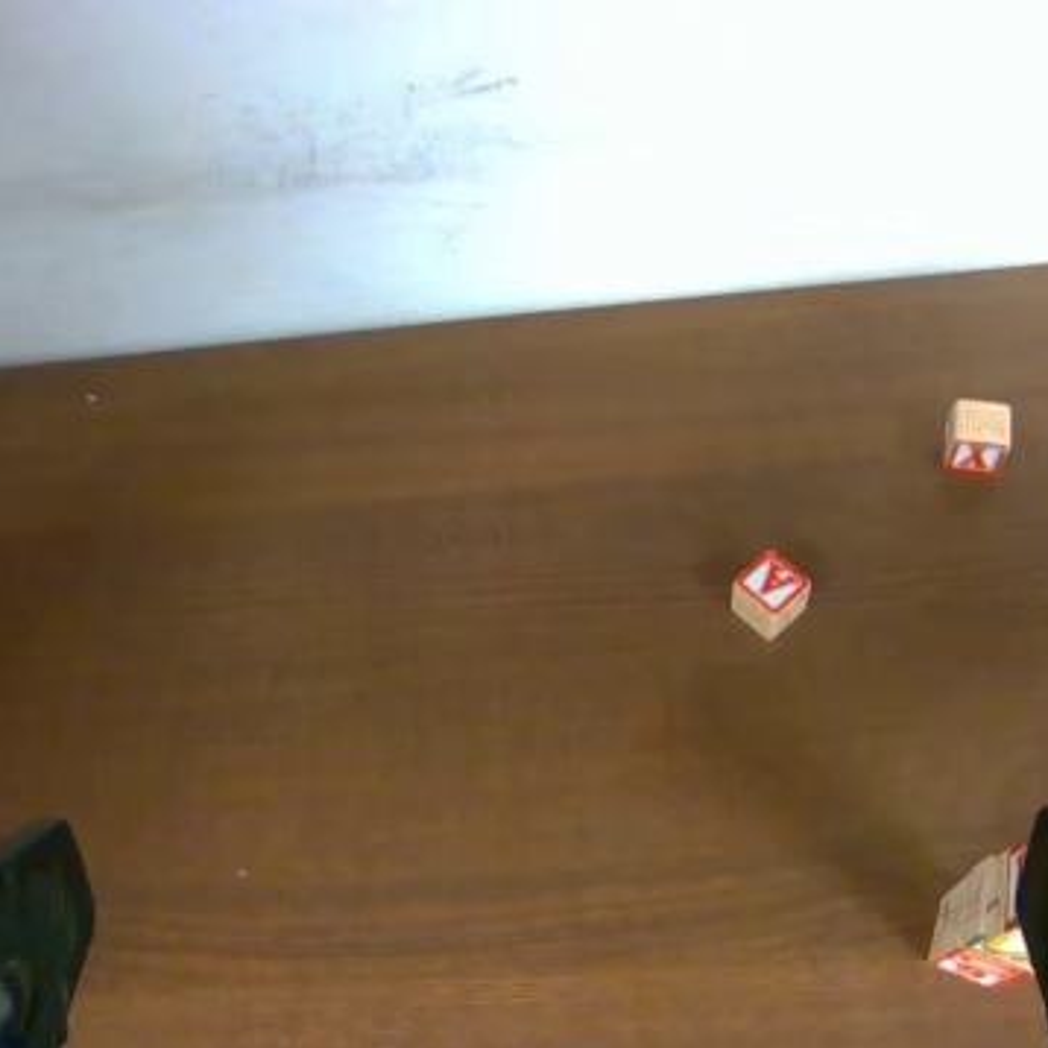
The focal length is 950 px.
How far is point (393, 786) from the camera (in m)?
0.498
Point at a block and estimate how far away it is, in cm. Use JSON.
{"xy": [771, 589], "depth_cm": 50.5}
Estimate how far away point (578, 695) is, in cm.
51.6
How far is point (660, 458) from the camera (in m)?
0.597
